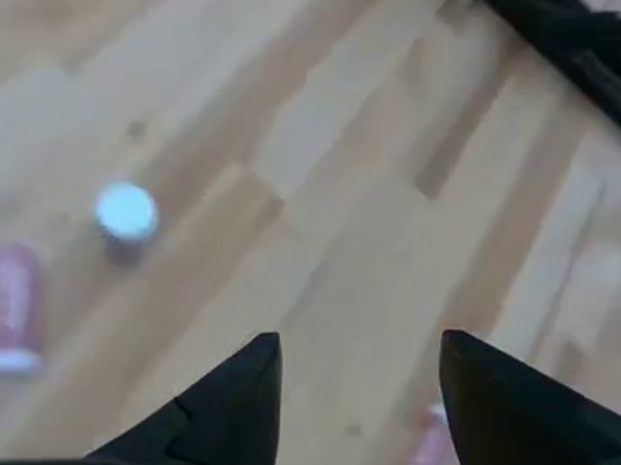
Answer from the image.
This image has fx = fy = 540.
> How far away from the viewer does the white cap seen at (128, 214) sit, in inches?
The range from the camera to the white cap seen at (128, 214) is 10.2 in.
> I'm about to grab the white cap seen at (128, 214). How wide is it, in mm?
From the image, the width of the white cap seen at (128, 214) is estimated at 28 mm.
